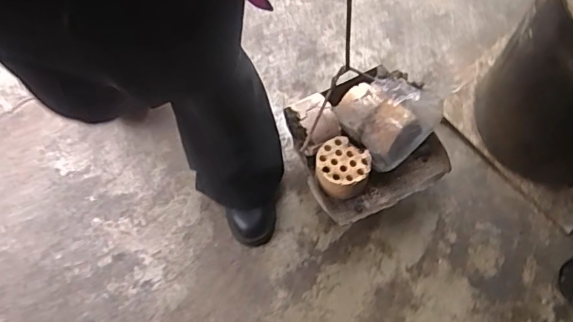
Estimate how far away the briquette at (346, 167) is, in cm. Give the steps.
Edges: (342, 135), (342, 200)
Physical size ~ 13.3 cm
Size in the image = 200 - 135 = 65 px
Focal length ~ 490 px
Depth = focal length * physical size / size in the image = 490 * 13.3 / 65 = 100.3 cm
